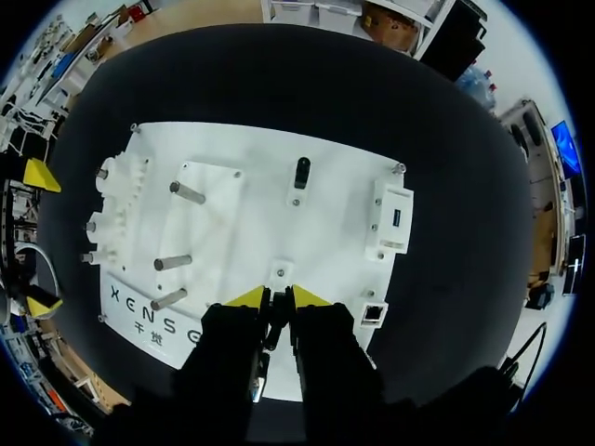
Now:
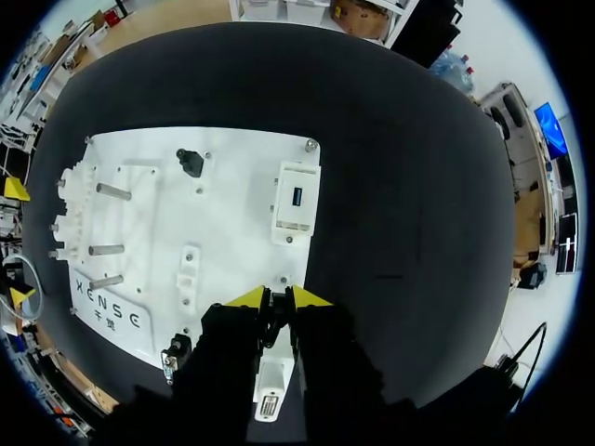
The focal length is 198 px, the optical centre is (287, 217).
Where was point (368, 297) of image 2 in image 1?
[428, 308]
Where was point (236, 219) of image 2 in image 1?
[334, 235]
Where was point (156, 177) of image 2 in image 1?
[241, 180]
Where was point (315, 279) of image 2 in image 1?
[394, 292]
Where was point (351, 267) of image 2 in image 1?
[420, 281]
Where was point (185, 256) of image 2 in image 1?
[275, 271]
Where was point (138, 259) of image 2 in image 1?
[211, 270]
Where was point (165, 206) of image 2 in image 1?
[250, 215]
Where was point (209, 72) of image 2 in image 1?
[287, 74]
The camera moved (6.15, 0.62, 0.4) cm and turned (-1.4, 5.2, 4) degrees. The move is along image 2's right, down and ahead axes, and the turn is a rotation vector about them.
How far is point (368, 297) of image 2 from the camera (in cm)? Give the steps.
In image 1: (428, 308)
Lens distortion: too large to triangulate
Depth ≈ 15.4 cm
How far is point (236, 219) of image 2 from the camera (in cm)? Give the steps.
In image 1: (334, 235)
Lens distortion: small
Corrected for the turn = (334, 235) rotated by (1.4, -5.2, -4) degrees = (316, 227)
Parallax in x = 316 - 236 = 80 px
Pixels from centre = 316 - 287 = 29 px
Depth = (focal length · move right - pixels from centre · move ahead) / parallax = (198 · 6.15 - 29 · 0.4) / 80 = (1217.7 - 11.6) / 80 = 1206.1 / 80 = 15.1 cm
